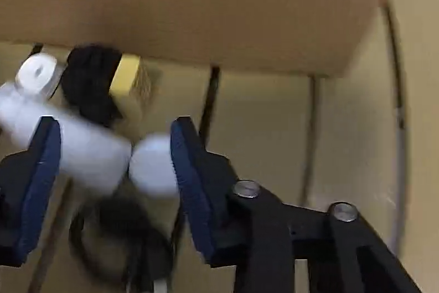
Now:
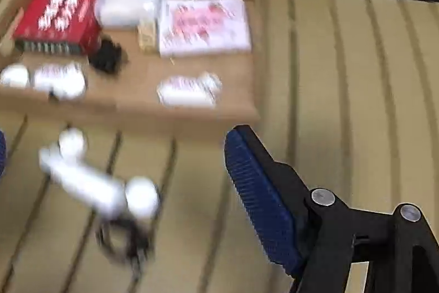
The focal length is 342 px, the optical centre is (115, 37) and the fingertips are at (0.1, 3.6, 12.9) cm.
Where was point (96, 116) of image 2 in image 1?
[81, 19]
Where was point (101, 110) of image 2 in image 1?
[88, 3]
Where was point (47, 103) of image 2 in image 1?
out of view
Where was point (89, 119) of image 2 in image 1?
[71, 28]
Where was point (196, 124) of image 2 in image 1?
[254, 23]
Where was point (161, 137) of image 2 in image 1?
[195, 64]
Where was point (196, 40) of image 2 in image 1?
out of view
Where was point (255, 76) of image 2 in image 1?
out of view
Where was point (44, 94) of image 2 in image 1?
out of view
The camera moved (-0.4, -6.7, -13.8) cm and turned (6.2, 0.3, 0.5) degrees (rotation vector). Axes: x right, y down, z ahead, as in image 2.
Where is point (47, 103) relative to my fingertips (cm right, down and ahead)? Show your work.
Same point in image 1: out of view, so can't triangulate
Depth ≈ 32.7 cm
Right of the camera ≈ -6.7 cm
Down from the camera ≈ 6.5 cm
From the fingertips = (right, down, depth) − fingertips = (-6.7, 6.5, 32.7) − (0.1, 3.6, 12.9) = (-6.8, 2.9, 19.8) cm
Between the fingers? no
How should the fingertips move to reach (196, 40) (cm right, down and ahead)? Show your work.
Same point in image 1: out of view, so can't triangulate
Depth ≈ 37.7 cm
Right of the camera ≈ 9.1 cm
Down from the camera ≈ 0.2 cm
From the fingertips = (right, down, depth) − fingertips = (9.1, 0.2, 37.7) − (0.1, 3.6, 12.9) = (9.0, -3.4, 24.8) cm
Between the fingers? no
